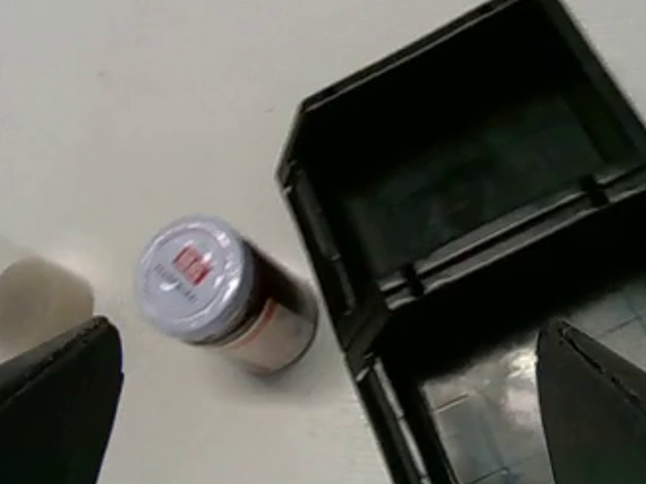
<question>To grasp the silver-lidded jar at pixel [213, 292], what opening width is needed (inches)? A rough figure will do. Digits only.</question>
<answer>2</answer>
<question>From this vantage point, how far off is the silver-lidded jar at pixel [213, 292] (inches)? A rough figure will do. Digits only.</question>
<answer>14</answer>
